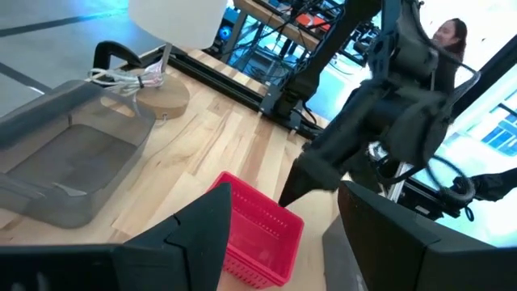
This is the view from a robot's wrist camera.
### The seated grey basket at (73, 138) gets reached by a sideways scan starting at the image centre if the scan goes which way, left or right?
left

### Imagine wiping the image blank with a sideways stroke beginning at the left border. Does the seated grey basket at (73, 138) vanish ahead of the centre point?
yes

